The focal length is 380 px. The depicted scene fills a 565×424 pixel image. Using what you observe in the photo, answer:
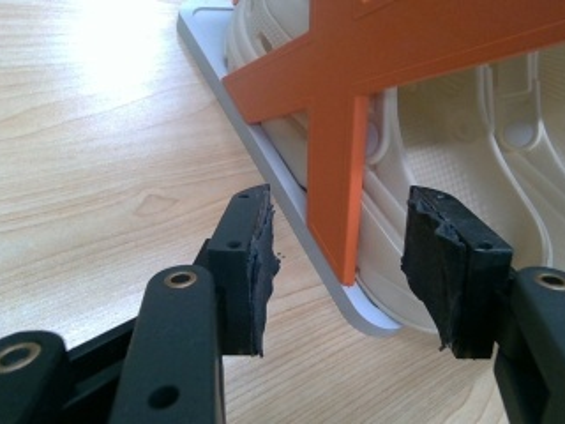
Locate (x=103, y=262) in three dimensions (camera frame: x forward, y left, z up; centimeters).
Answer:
(17.0, 7.7, -2.2)

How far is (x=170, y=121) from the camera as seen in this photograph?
223 millimetres

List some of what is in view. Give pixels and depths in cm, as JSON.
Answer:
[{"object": "beige slippers", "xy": [493, 166], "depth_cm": 19.5}]

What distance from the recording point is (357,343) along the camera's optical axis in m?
0.186

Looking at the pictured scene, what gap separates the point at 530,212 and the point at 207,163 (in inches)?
6.67

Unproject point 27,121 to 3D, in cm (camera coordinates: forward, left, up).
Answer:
(19.4, 12.5, 4.5)

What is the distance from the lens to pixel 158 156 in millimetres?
207

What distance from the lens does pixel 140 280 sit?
171 mm

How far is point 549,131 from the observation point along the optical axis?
25.4 centimetres

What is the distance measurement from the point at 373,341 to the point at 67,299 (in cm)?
13.8

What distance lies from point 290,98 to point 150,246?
0.095 meters

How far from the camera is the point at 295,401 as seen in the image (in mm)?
162

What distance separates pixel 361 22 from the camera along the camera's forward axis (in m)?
0.135

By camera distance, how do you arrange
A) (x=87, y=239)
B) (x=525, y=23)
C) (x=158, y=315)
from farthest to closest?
(x=87, y=239) → (x=525, y=23) → (x=158, y=315)

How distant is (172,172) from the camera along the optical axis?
0.205 meters

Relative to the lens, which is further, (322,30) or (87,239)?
(87,239)

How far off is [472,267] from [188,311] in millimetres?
54

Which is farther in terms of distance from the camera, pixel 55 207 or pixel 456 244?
pixel 55 207
